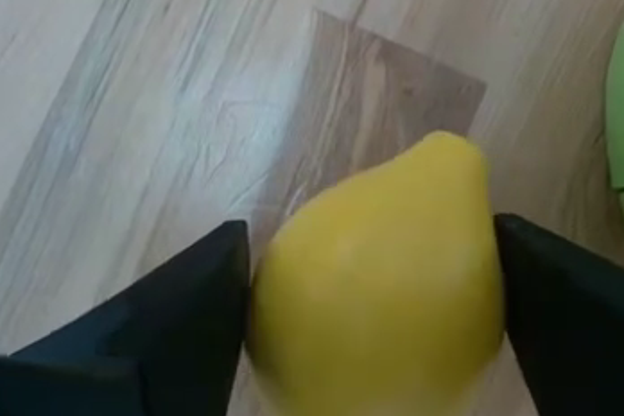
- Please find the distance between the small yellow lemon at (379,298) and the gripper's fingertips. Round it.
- Around 2 cm
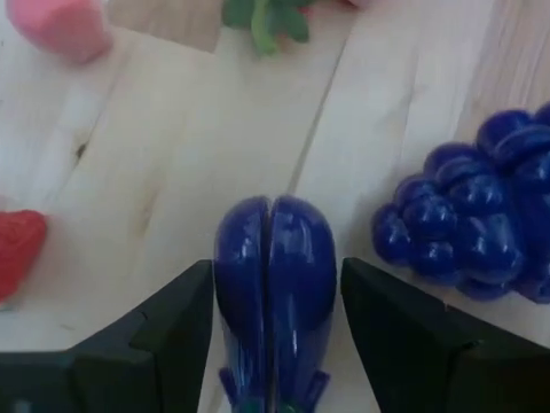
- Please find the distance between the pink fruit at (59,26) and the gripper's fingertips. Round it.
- Around 10 cm
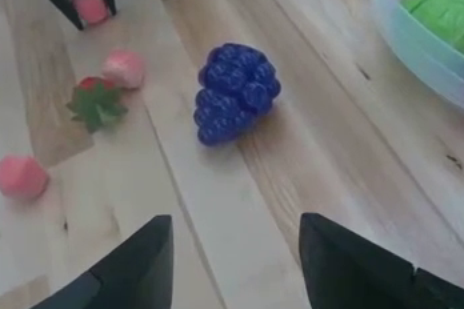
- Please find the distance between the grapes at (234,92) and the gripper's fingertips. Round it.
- Around 15 cm
